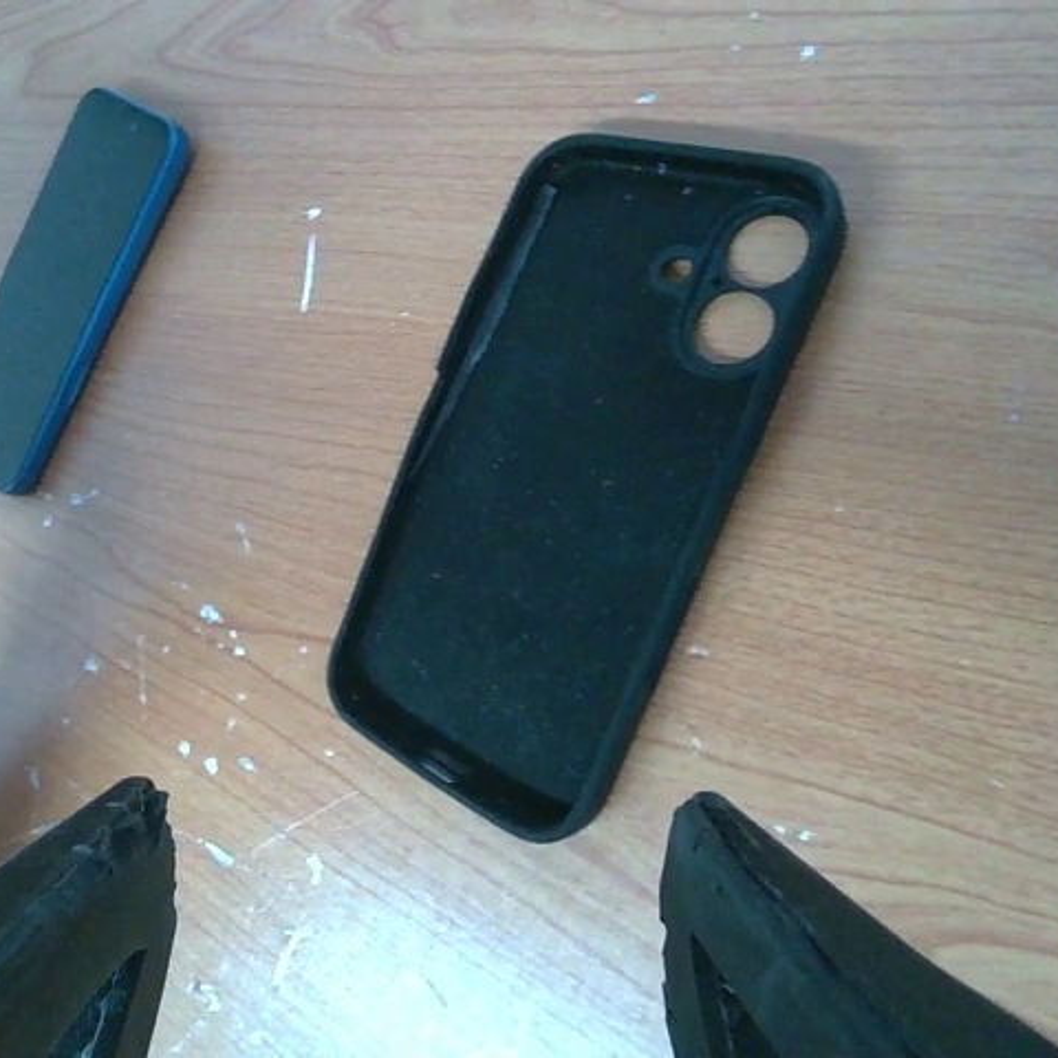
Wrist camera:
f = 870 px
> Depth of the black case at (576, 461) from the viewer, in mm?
194
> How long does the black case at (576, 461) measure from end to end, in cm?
15.2
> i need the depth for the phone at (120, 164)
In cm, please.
30.2
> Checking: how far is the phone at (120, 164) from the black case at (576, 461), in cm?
20.9
